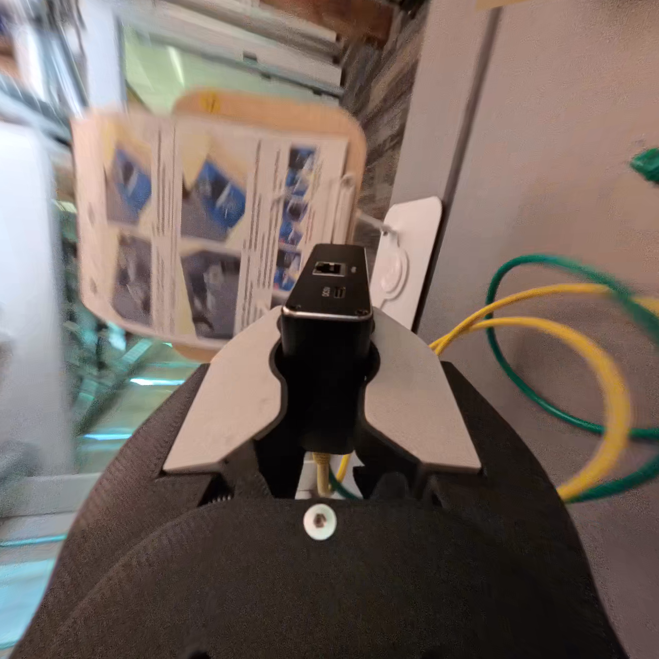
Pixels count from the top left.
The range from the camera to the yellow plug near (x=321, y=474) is 116 mm.
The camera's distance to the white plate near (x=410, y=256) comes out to 420 mm.
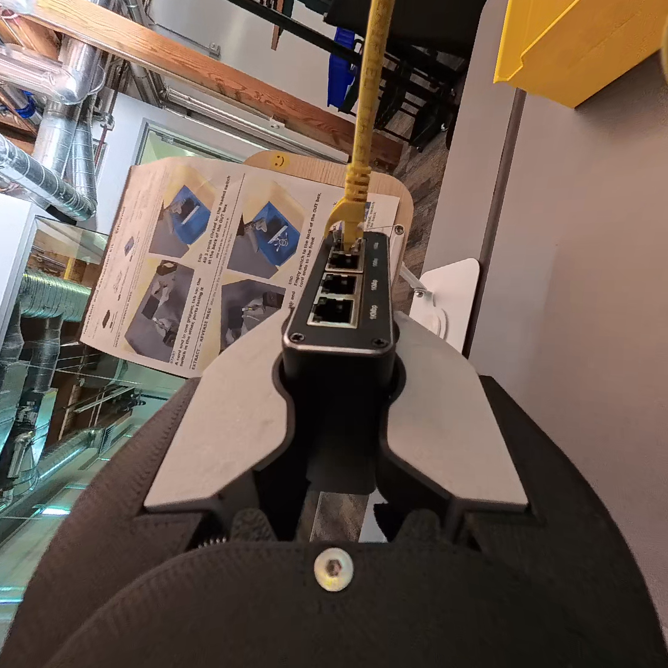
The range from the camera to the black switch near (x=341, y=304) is 96 mm.
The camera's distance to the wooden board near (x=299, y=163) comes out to 439 mm.
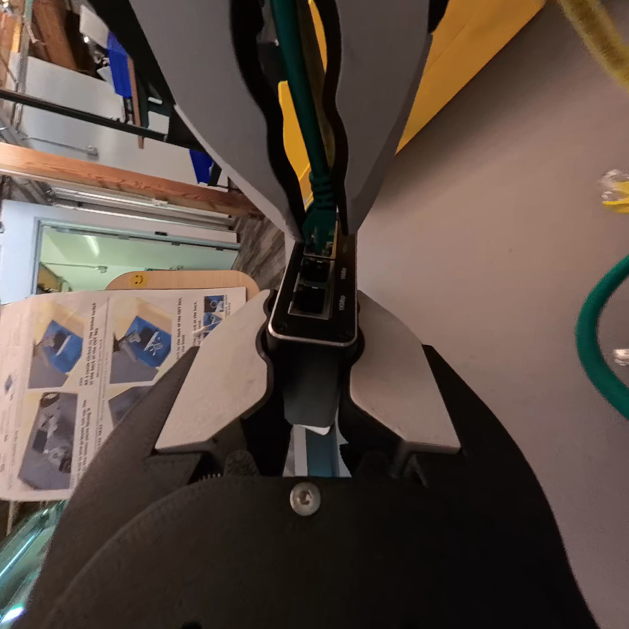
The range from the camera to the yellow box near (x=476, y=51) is 225 mm.
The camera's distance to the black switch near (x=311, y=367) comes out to 86 mm.
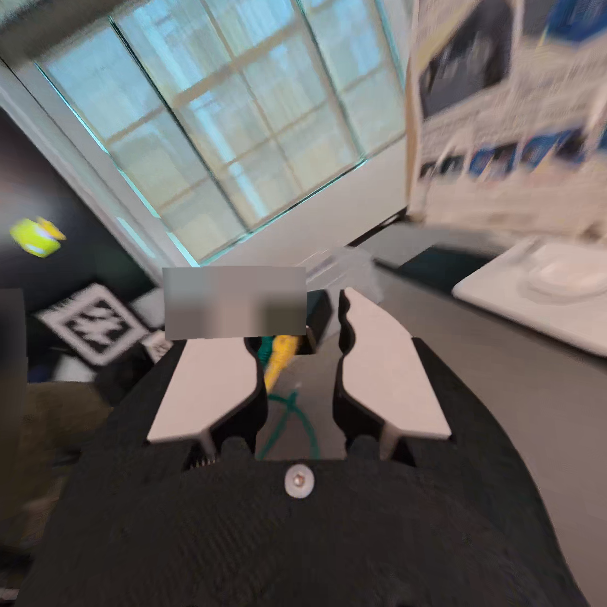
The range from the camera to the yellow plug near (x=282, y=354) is 217 mm.
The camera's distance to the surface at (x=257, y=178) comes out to 2741 mm.
